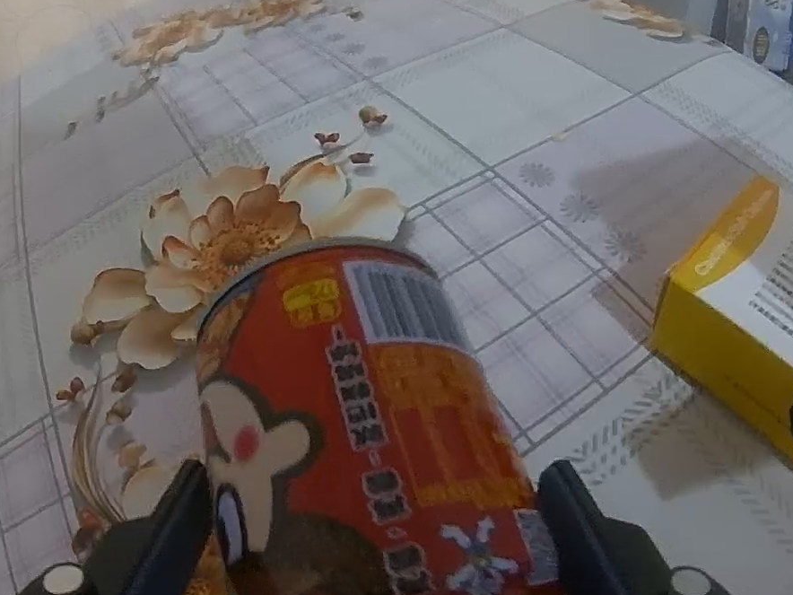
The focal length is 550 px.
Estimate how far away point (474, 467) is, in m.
0.095
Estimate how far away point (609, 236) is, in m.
0.182
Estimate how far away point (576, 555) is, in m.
0.086
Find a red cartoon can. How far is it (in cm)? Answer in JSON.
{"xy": [376, 518], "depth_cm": 8.5}
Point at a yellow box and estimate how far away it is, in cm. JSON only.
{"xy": [779, 303], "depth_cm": 12.3}
